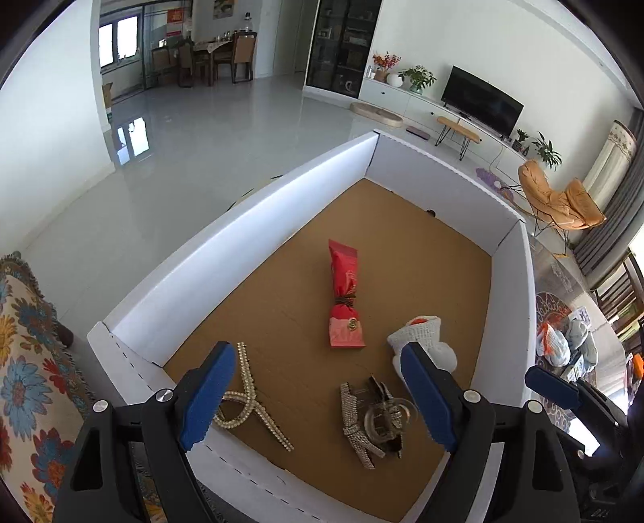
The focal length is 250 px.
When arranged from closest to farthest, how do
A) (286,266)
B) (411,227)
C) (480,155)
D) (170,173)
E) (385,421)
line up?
1. (385,421)
2. (286,266)
3. (411,227)
4. (170,173)
5. (480,155)

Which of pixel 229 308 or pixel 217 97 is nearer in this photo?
pixel 229 308

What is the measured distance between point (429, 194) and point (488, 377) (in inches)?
12.37

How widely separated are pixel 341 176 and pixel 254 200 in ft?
0.571

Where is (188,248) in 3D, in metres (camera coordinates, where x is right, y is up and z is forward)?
(-0.112, 0.027, 0.199)

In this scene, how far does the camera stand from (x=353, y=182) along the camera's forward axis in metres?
0.410

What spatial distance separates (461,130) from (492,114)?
1.846 feet

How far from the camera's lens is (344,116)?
7.204ft

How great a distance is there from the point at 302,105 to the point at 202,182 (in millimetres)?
1798

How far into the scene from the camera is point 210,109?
6.619 ft

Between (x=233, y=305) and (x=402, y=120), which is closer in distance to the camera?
(x=233, y=305)

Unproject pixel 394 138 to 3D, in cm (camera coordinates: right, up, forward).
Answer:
(13.6, 24.0, 35.9)

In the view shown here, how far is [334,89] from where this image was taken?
252.5 centimetres

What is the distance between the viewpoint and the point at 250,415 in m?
0.199

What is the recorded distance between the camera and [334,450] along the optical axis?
190mm

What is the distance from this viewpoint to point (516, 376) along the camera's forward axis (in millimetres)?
156

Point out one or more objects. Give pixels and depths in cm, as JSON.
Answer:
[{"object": "red pouch", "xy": [344, 298], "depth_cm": 26.8}, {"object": "pearl hair clip", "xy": [246, 402], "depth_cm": 19.3}, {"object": "white box", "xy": [226, 225], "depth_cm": 21.4}]

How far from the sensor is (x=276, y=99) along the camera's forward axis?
2326mm
